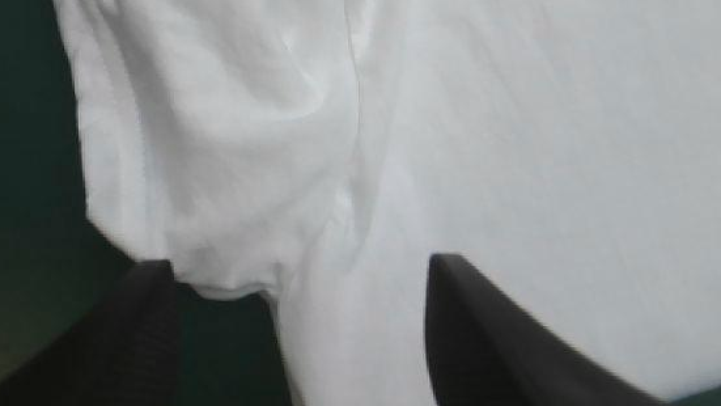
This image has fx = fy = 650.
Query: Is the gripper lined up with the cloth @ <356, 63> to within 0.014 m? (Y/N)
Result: N
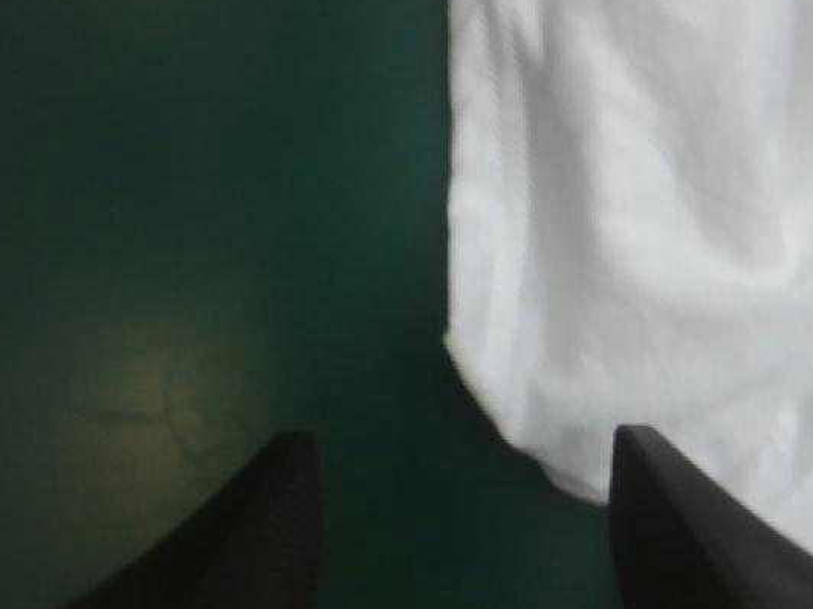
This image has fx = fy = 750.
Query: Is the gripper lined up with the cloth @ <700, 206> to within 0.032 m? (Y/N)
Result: N
